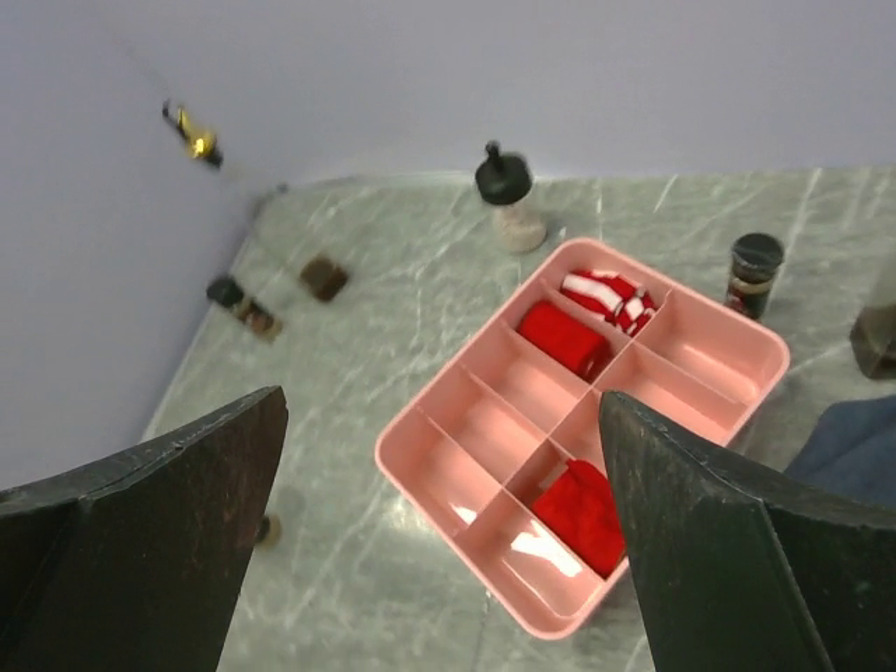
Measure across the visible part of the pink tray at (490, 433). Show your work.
True span ~ 30.3 cm
Opposite edges: (459, 555), (683, 287)
Span in the image = sqrt((683 - 459)**2 + (555 - 287)**2) = 349 px
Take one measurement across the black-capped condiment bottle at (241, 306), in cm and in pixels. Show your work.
True span ~ 11.2 cm
Opposite edges: (212, 280), (275, 337)
Span in the image = sqrt((275 - 212)**2 + (337 - 280)**2) = 85 px
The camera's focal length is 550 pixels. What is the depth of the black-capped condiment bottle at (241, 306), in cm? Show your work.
Depth = focal length * true span / span in the image = 550 * 11.2 / 85 = 72.5 cm
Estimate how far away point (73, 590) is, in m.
0.070
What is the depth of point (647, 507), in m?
0.109
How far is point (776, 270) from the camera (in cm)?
46.3
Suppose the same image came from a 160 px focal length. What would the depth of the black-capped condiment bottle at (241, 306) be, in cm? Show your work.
Depth = focal length * true span / span in the image = 160 * 11.2 / 85 = 21.1 cm
